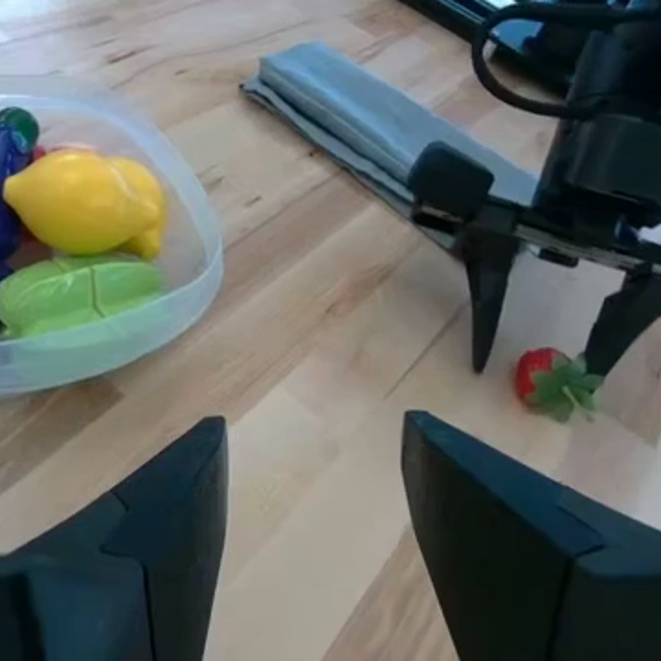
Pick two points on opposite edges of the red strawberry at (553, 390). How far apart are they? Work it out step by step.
Actual span ~ 3.3 cm
Edges: (547, 413), (565, 355)
Apparent span = sqrt((565 - 547)**2 + (413 - 355)**2) = 61 px
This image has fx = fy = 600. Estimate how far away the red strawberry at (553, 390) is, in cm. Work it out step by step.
Depth = focal length * actual span / apparent span = 600 * 3.3 / 61 = 32.5 cm
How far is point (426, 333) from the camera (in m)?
0.34
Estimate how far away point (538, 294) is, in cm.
38.8
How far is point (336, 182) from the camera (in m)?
0.41
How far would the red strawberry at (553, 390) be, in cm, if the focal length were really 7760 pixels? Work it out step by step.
Depth = focal length * actual span / apparent span = 7760 * 3.3 / 61 = 419.8 cm
